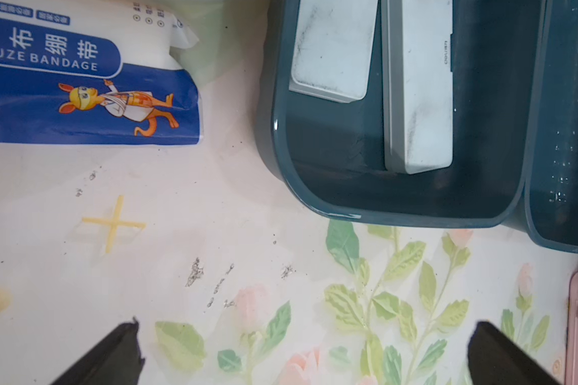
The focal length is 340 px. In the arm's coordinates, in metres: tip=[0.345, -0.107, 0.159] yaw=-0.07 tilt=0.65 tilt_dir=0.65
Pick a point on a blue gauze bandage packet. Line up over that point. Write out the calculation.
Blue gauze bandage packet: at (20, 55)
Where the gripper would land: (196, 221)
Error right in the image ≈ -0.079 m
Error up in the image ≈ 0.088 m
Image right, in the arm's axes = (cos(yaw), sin(yaw)) = (cos(-0.07), sin(-0.07)) = (0.998, -0.070)
Image up, in the arm's axes = (-sin(yaw), cos(yaw)) = (0.070, 0.998)
Move = error right × image right + error up × image up = -0.079 × (0.998, -0.070) + 0.088 × (0.070, 0.998) = (-0.073, 0.093) m
Goal = tip + move = (0.345, -0.107) + (-0.073, 0.093) = (0.272, -0.014) m
Length of the move = √((-0.073)² + 0.093²) = 0.118 m
Lined up to begin with (within 0.02 m)? 0.118 ≥ 0.02, so no
